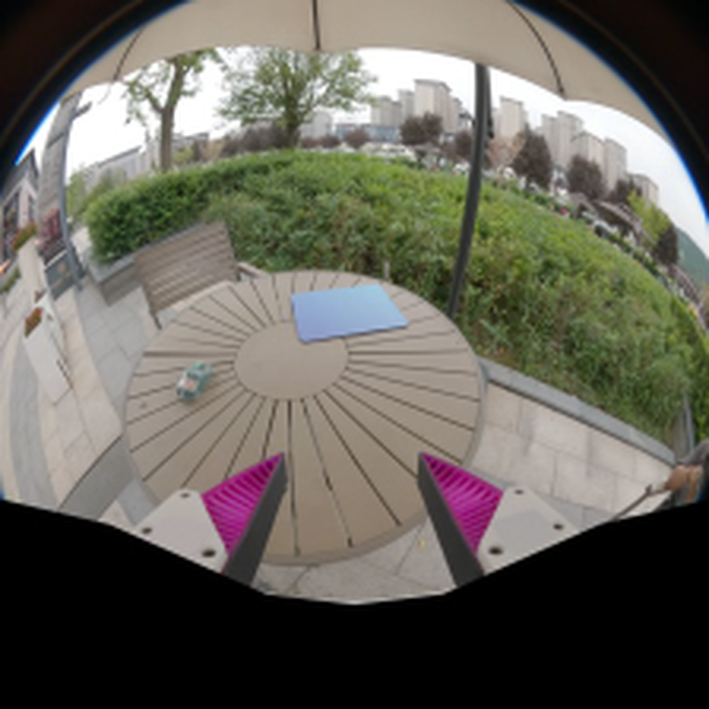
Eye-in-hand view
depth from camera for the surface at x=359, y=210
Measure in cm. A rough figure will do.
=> Approximately 190cm
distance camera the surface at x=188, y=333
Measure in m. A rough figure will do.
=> Approximately 0.61m
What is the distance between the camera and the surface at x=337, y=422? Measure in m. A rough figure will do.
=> Approximately 0.45m
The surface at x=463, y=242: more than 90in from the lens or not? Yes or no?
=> No
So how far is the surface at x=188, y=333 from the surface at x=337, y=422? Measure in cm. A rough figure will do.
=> Approximately 46cm
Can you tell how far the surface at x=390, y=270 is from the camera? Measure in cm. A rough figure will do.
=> Approximately 193cm
